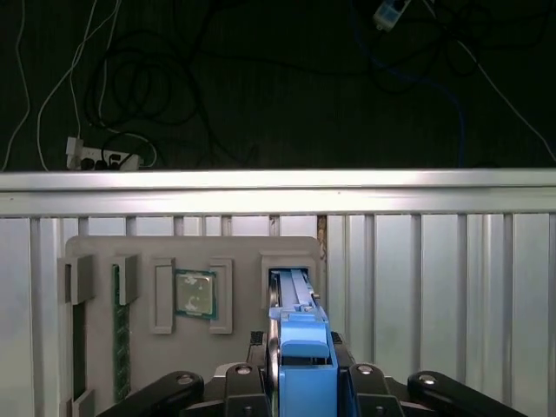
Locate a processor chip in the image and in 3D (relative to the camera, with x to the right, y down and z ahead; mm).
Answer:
[195,294], at (-65, 64, 270)

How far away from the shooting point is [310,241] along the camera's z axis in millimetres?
282

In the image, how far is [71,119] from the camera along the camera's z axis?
44.16 inches

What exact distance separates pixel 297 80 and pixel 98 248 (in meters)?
0.981

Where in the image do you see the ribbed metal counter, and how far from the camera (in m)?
[451,287], 0.292 m

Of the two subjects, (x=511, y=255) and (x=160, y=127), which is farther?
(x=160, y=127)

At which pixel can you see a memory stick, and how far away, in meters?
(120, 335), 0.263 meters

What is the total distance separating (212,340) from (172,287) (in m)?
0.054

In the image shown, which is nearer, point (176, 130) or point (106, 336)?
point (106, 336)

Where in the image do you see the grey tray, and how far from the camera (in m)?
(234, 253), 0.278 m

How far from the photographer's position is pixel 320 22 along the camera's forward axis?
1.109 m

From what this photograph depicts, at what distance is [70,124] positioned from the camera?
44.16 inches

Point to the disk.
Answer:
[294, 290]

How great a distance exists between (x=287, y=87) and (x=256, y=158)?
25.2 cm

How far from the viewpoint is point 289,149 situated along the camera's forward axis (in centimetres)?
112.1

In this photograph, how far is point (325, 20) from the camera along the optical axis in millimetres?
1109

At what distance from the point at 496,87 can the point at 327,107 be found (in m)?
0.568

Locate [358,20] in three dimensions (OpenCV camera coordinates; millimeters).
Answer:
(262, -629, 1112)

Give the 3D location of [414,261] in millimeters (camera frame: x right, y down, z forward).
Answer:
(116, 42, 291)

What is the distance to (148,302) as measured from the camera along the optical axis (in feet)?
0.901

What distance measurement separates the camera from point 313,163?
112.4 centimetres
